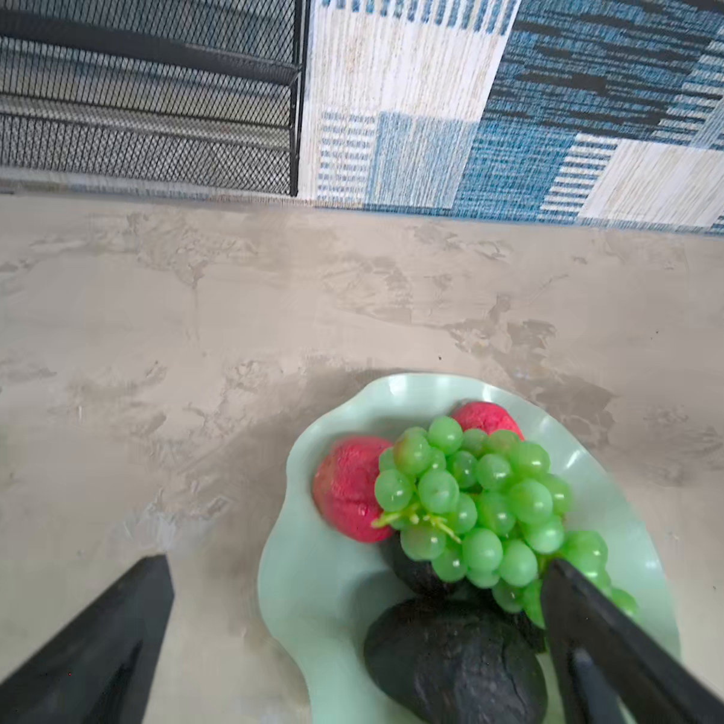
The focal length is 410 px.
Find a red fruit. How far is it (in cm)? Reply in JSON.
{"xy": [349, 469], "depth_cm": 23.3}
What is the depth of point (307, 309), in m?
0.408
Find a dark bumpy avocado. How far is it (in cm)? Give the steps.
Location: (449, 659)
Endpoints: (365, 660), (537, 660)
Apparent size = 537 - 365 = 172 px
Actual size ≈ 8.9 cm
Depth = focal length × actual size / apparent size = 410 × 8.9 / 172 = 21.2 cm
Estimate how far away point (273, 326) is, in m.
0.387
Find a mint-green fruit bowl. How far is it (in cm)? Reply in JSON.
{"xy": [329, 584], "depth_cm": 23.7}
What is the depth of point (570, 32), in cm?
45.6
